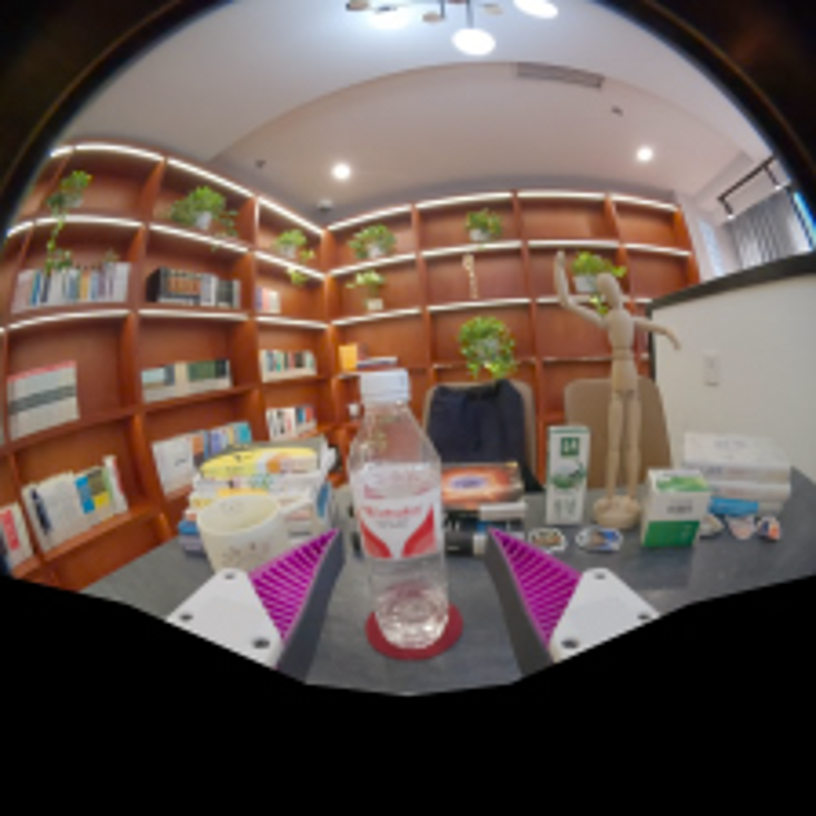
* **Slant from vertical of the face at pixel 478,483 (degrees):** 88
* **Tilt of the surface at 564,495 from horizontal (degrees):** 86
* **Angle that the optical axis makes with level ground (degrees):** 9
